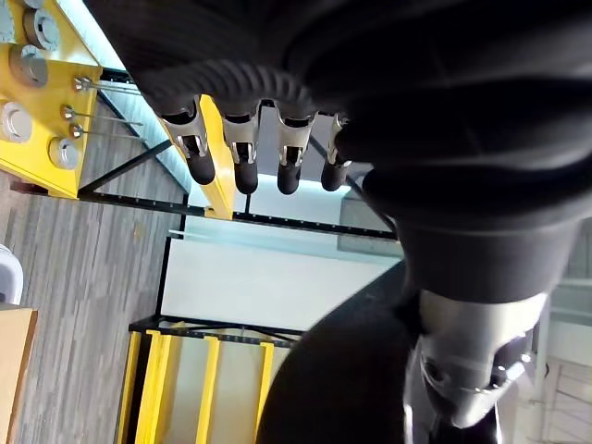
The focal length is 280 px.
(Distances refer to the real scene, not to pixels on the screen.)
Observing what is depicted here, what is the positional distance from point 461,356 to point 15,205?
1.261 metres

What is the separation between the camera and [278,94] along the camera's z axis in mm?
79

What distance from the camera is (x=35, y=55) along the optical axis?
0.628m

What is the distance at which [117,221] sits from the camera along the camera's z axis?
147.9cm

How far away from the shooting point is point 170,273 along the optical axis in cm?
225.7

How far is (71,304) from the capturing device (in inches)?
47.17

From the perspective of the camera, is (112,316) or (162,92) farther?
(112,316)

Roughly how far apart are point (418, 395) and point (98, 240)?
1.576m

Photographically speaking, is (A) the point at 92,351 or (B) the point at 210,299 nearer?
(A) the point at 92,351

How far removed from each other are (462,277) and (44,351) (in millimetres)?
1516

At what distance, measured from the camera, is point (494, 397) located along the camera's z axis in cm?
11.2

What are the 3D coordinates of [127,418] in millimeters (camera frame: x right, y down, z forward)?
(-1119, 1186, 1756)

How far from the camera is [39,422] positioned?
1067 millimetres

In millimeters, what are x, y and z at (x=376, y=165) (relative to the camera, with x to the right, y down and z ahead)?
(18, -16, 66)

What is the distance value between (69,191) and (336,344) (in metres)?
1.025

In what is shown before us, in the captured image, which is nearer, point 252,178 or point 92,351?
point 252,178

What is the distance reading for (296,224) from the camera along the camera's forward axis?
94.5cm

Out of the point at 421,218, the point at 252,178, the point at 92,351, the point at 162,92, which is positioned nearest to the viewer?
the point at 421,218

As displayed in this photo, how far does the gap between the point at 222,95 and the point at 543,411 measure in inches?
120.42

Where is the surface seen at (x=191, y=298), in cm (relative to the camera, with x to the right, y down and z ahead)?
(-89.9, 53.3, 224.7)

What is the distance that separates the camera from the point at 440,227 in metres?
0.061

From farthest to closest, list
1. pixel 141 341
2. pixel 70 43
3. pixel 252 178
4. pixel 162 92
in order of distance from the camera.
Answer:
pixel 141 341, pixel 70 43, pixel 252 178, pixel 162 92

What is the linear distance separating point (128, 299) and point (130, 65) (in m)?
1.973
